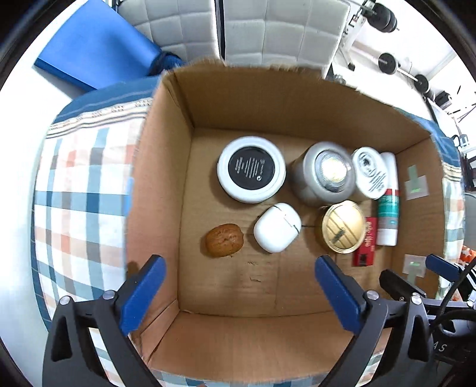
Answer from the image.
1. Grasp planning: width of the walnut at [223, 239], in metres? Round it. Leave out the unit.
0.04
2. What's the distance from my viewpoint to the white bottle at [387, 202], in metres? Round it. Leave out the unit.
0.19
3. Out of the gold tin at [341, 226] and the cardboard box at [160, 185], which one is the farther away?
gold tin
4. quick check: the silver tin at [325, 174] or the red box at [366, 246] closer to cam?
silver tin
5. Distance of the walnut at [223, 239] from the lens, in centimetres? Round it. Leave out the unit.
17
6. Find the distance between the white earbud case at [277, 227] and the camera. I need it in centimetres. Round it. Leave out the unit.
18
